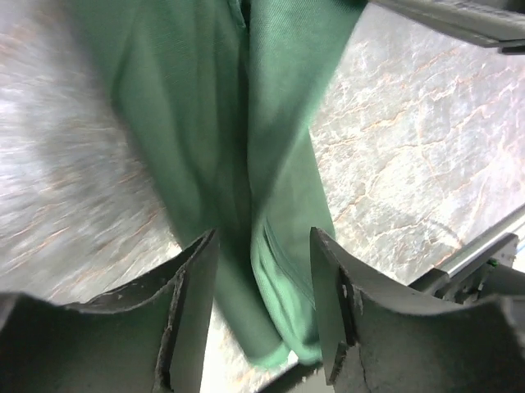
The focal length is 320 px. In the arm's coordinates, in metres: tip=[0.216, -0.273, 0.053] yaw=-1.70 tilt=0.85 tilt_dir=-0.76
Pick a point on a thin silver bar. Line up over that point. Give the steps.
Thin silver bar: at (513, 224)
Going straight down, the gripper lands at: (227, 219)
Error right in the image ≈ 0.433 m
Error up in the image ≈ -0.086 m
Image right, in the arm's axes = (cos(yaw), sin(yaw)) = (cos(-1.70), sin(-1.70)) = (-0.129, -0.992)
Image up, in the arm's axes = (-sin(yaw), cos(yaw)) = (0.992, -0.129)
Move = error right * image right + error up * image up = 0.433 * (-0.129, -0.992) + (-0.086) * (0.992, -0.129) = (-0.141, -0.418) m
New position = tip + move = (0.216, -0.273) + (-0.141, -0.418) = (0.075, -0.691) m
Distance to move = sqrt((-0.141)^2 + (-0.418)^2) = 0.441 m
Lined up before the move (within 0.02 m)? 0.441 >= 0.02, so no
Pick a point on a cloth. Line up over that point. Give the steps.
Cloth: at (216, 82)
Going straight down, the gripper lands at: (227, 219)
Error right in the image ≈ -0.005 m
Error up in the image ≈ 0.072 m
Image right, in the arm's axes = (cos(yaw), sin(yaw)) = (cos(-1.70), sin(-1.70)) = (-0.129, -0.992)
Image up, in the arm's axes = (-sin(yaw), cos(yaw)) = (0.992, -0.129)
Move = error right * image right + error up * image up = -0.005 * (-0.129, -0.992) + 0.072 * (0.992, -0.129) = (0.072, -0.004) m
New position = tip + move = (0.216, -0.273) + (0.072, -0.004) = (0.288, -0.277) m
Distance to move = sqrt(0.072^2 + (-0.004)^2) = 0.072 m
Lined up before the move (within 0.02 m)? 0.072 >= 0.02, so no
